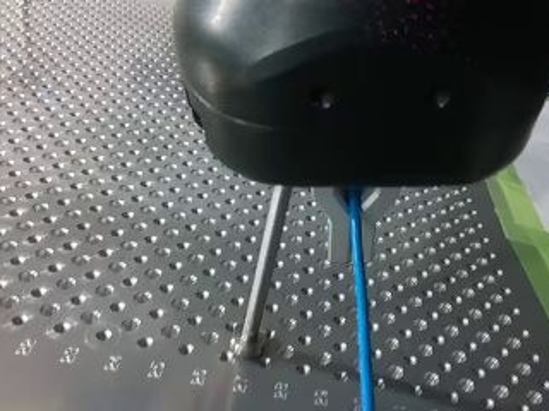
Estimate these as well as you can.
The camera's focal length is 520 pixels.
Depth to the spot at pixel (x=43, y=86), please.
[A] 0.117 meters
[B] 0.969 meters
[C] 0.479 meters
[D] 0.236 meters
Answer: [C] 0.479 meters
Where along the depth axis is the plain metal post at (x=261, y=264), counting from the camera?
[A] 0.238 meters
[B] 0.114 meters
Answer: [A] 0.238 meters
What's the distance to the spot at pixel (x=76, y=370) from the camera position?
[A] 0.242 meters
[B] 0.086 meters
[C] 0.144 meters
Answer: [A] 0.242 meters
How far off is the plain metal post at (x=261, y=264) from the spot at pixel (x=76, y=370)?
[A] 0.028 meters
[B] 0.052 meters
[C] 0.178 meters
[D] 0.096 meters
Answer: [D] 0.096 meters
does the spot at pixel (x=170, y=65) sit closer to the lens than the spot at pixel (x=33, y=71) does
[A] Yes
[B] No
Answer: [B] No
